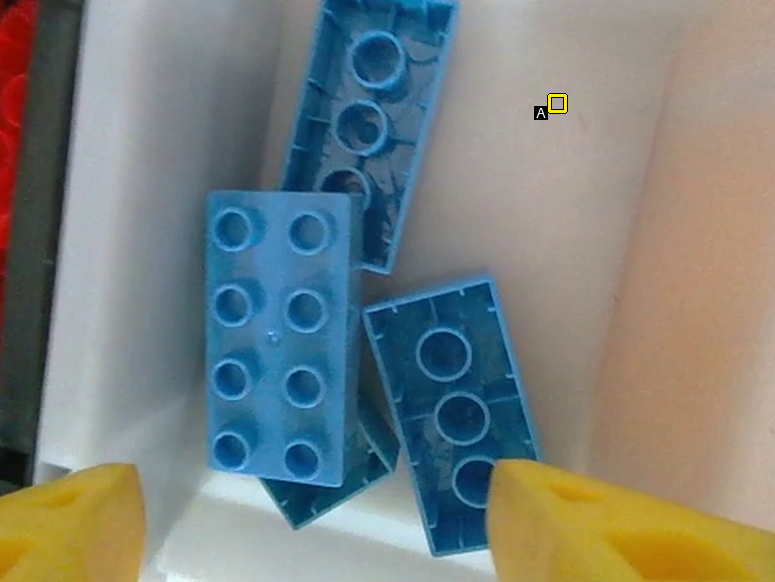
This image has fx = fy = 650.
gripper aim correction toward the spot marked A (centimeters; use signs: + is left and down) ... -6, -4
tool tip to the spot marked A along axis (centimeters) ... 9
